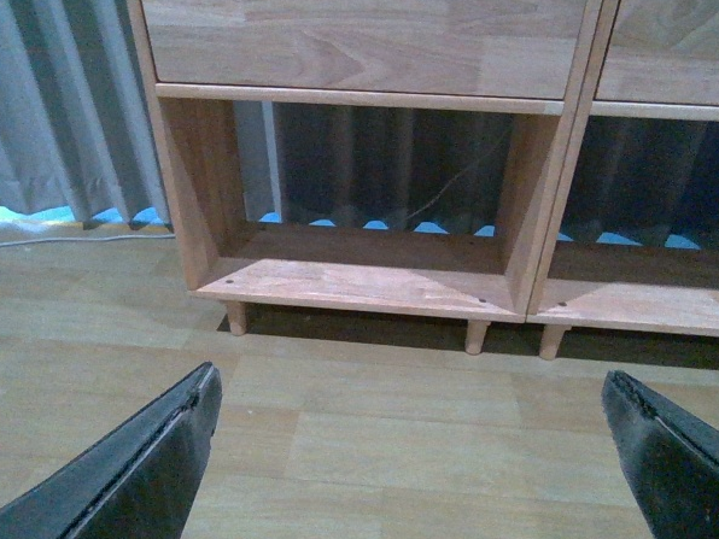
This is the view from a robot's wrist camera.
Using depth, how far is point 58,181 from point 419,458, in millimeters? 1165
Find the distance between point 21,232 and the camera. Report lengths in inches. 48.3
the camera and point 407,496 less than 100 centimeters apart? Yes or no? yes
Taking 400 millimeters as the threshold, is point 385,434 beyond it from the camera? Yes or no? yes
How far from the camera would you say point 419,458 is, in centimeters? 71.2
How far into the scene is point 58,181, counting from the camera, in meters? 1.274
